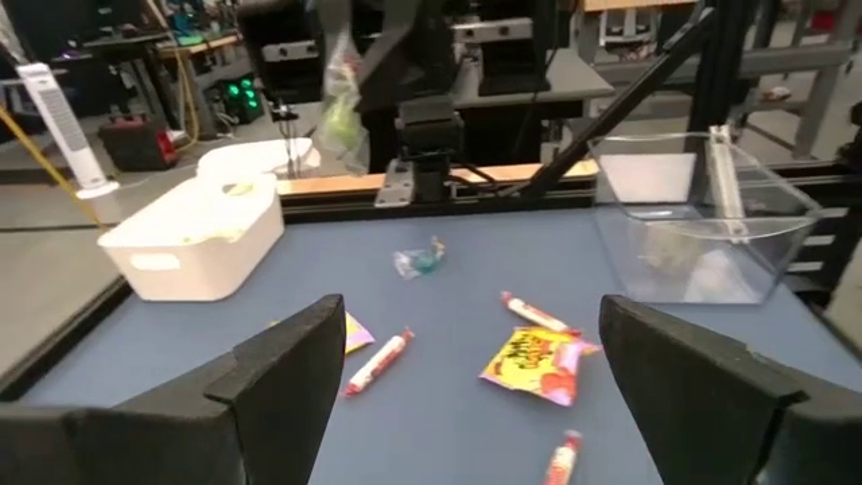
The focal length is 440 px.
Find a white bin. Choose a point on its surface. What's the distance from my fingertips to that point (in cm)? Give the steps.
Where the fingertips would meet: at (474, 322), depth ≈ 11.0 cm
White bin: at (186, 248), depth ≈ 45.6 cm
Forward = object depth - fingertip depth = 45.6 - 11.0 = 34.6 cm
Right of the fingertips ≈ -27.1 cm
Down from the fingertips ≈ -1.7 cm
Total distance = √(forward² + right² + down²) = √(34.6² + (-27.1)² + (-1.7)²) = 44.0 cm
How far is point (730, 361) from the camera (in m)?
0.069
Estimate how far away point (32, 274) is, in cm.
237.9
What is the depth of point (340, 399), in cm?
36.0
